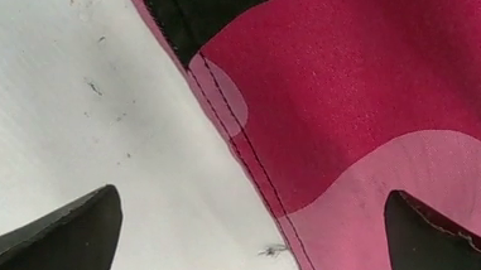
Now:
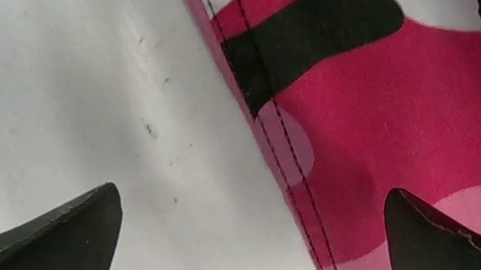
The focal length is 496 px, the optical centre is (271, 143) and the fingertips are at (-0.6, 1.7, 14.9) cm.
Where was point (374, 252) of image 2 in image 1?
[317, 201]
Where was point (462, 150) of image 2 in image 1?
[393, 95]
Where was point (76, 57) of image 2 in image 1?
[16, 20]
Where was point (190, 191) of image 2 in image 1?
[140, 145]
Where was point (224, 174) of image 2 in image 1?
[168, 128]
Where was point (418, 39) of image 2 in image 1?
out of view
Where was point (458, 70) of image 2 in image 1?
[375, 13]
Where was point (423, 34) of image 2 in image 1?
out of view
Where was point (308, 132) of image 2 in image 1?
[237, 83]
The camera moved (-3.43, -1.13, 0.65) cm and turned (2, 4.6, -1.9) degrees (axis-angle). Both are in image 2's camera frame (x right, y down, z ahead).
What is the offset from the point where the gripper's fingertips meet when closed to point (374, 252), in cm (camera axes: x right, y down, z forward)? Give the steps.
In image 1: (317, 201)
Lens distortion: small
With the camera's turn undone = (317, 201) rotated by (-2, -4.6, 1.9) degrees = (275, 219)
Disparity in x = 275 - 374 = -99 px
Pixels from centre = 275 - 271 = 4 px
Depth = (focal length * move right - pixels from centre * move ahead) / disparity = (496 * (-3.43) - 4 * 0.65) / (-99) = (-1701.28 - 2.6) / (-99) = -1703.88 / (-99) = 17.2 cm
Right of the camera = (x - centre x) * depth / focal length = (374 - 271) * 17.2 / 496 = 3.6 cm
Down from the camera = (y - centre y) * depth / focal length = (252 - 143) * 17.2 / 496 = 3.8 cm
From the fingertips = (right, down, depth) - fingertips = (3.6, 3.8, 17.2) - (-0.6, 1.7, 14.9) = (4.2, 2.1, 2.3) cm
Would closing now pinch that exact spot? no
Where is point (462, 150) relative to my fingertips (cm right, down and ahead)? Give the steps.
In image 1: (393, 95)
Lens distortion: small
With the camera's turn undone = (393, 95) rotated by (-2, -4.6, 1.9) degrees = (352, 116)
Disparity in x = 352 - 462 = -110 px
Pixels from centre = 352 - 271 = 81 px
Depth = (focal length * move right - pixels from centre * move ahead) / disparity = (496 * (-3.43) - 81 * 0.65) / (-110) = (-1701.28 - 52.65) / (-110) = -1753.93 / (-110) = 15.9 cm
Right of the camera = (x - centre x) * depth / focal length = (462 - 271) * 15.9 / 496 = 6.1 cm
Down from the camera = (y - centre y) * depth / focal length = (150 - 143) * 15.9 / 496 = 0.2 cm
From the fingertips = (right, down, depth) - fingertips = (6.1, 0.2, 15.9) - (-0.6, 1.7, 14.9) = (6.7, -1.5, 1.0) cm
Would closing now pinch that exact spot? no
